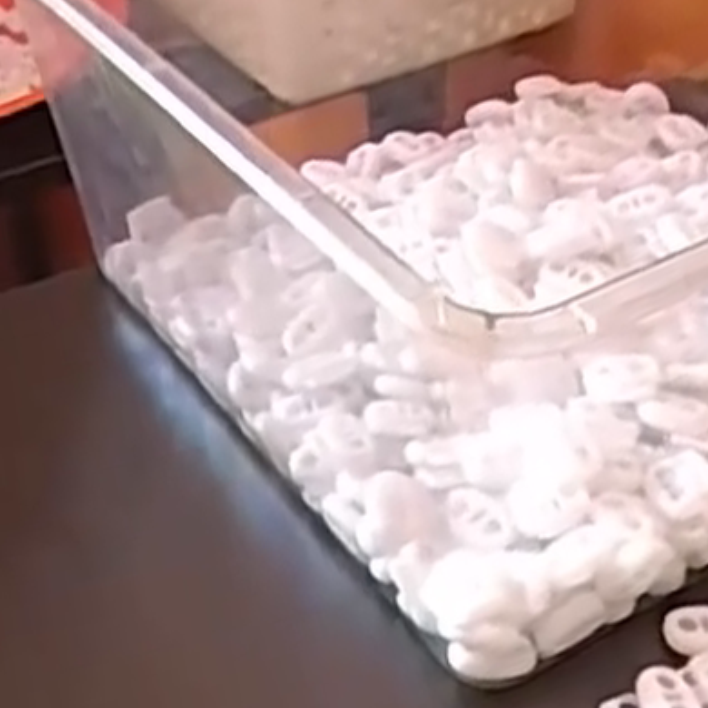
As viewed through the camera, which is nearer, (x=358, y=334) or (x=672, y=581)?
(x=672, y=581)

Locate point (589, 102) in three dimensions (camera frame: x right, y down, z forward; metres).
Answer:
(0.104, -0.111, 0.602)

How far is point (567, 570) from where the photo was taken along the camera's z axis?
14.40 inches

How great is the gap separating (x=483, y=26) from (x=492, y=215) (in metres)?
0.200

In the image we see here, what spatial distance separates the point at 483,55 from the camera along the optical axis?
67.0 centimetres

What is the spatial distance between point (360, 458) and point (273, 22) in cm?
28.7

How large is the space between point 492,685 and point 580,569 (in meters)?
0.039

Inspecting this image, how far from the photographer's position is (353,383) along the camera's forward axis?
1.408ft

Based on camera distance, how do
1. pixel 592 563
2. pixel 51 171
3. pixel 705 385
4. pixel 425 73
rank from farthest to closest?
1. pixel 425 73
2. pixel 51 171
3. pixel 705 385
4. pixel 592 563

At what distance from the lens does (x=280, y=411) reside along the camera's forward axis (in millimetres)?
428

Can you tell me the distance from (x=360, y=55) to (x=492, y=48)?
0.292 feet

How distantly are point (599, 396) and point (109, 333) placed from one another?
0.179 meters

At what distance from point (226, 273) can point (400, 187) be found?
0.259ft

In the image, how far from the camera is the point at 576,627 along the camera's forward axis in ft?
1.214

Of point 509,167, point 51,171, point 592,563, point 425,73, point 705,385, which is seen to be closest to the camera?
point 592,563

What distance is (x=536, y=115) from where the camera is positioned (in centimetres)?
57.6

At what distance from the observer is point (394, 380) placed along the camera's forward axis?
423mm

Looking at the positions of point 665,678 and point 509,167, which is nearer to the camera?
point 665,678

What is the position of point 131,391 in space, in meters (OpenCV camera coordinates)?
(-0.077, 0.013, 0.468)

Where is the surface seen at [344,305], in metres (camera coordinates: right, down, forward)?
(-0.003, -0.016, 0.456)

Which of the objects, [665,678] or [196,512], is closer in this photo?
[665,678]

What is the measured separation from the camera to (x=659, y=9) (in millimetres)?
676

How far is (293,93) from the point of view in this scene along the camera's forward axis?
24.83 inches
